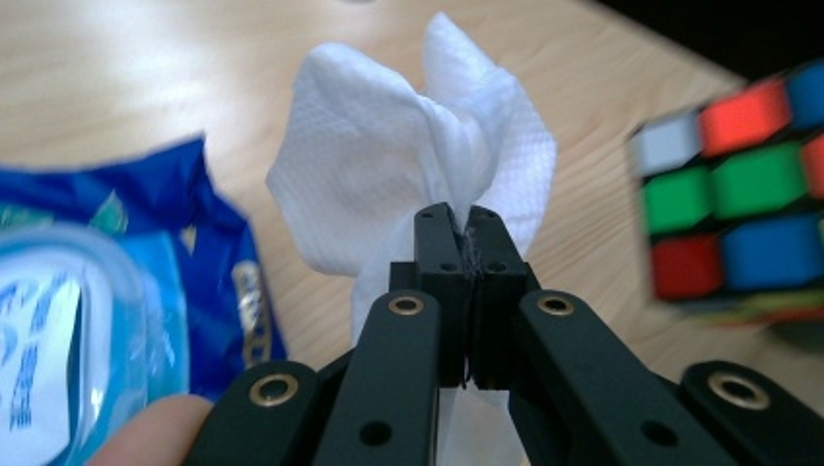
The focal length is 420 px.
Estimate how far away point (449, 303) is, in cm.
8.2
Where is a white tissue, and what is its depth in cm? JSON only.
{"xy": [389, 150], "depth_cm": 13.6}
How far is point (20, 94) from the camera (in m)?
0.246
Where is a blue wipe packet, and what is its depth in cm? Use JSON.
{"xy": [150, 195], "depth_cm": 17.1}
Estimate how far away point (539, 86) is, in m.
0.347
